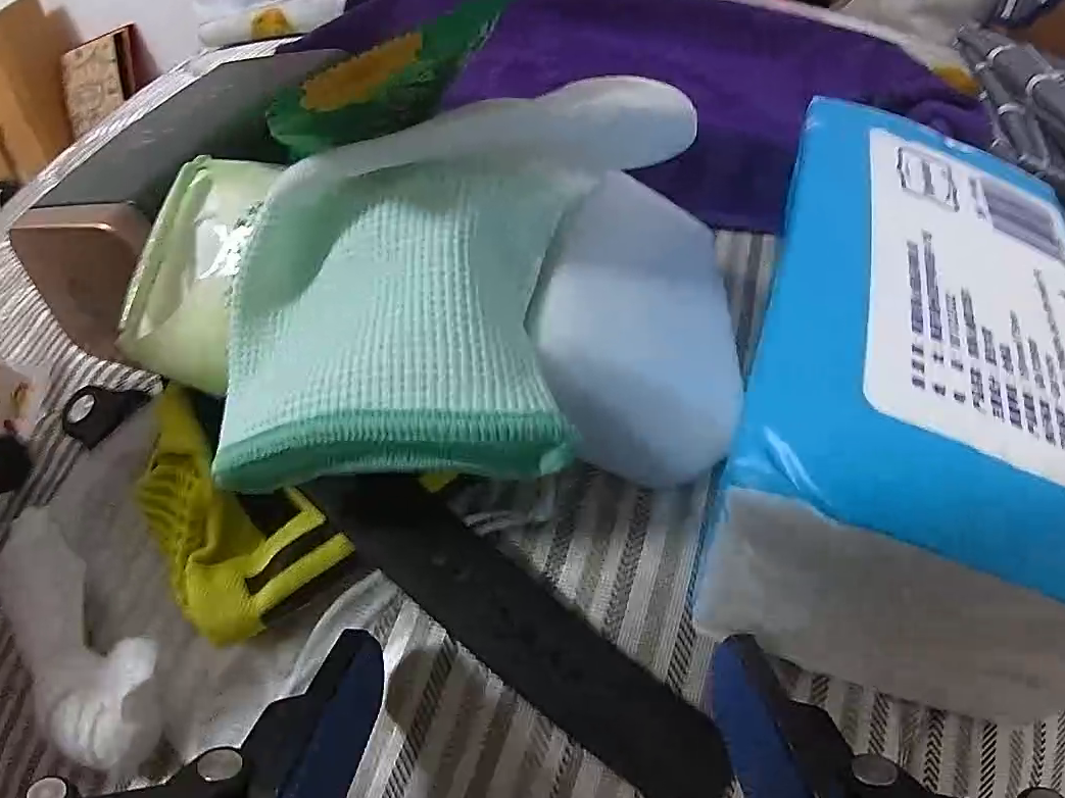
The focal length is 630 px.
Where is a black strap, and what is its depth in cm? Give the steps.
Pixel: (464, 582)
Opposite edges: (488, 669), (551, 592)
Size in the image = sqrt((551 - 488)^2 + (669 - 592)^2) = 99 px
Physical size: about 2.0 cm
Distance = focal length * physical size / size in the image = 630 * 2.0 / 99 = 12.7 cm
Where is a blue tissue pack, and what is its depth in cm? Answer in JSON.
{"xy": [934, 521], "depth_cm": 7.5}
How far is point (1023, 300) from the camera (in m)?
0.100
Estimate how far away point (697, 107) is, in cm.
25.1
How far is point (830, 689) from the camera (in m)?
0.121
